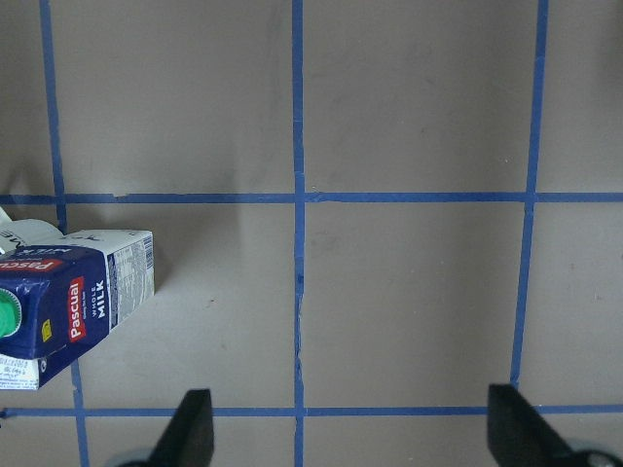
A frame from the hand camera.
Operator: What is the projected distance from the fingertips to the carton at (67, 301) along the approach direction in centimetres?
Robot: 15.2 cm.
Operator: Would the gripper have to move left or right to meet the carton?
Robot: Left.
